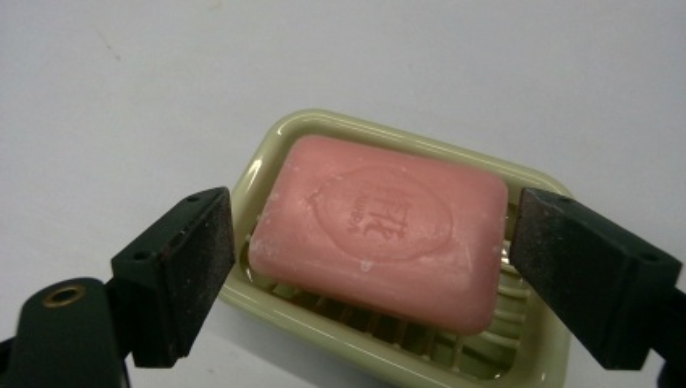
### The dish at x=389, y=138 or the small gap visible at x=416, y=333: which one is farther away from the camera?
dish

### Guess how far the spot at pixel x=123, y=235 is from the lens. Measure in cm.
16.5

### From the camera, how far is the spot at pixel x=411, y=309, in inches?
4.1

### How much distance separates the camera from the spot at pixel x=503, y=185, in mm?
119

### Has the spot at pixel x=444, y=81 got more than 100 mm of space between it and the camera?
Yes.

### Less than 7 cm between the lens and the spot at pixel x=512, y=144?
No.

